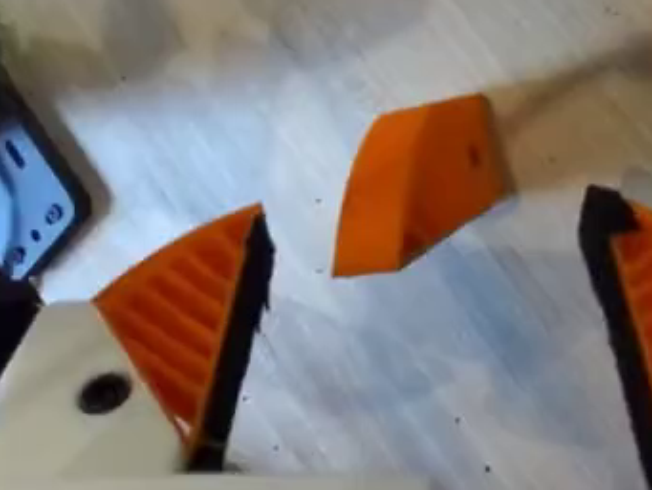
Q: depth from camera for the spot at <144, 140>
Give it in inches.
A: 13 in
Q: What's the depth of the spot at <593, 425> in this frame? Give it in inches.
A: 10 in
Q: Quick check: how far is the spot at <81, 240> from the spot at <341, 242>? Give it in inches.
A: 9 in
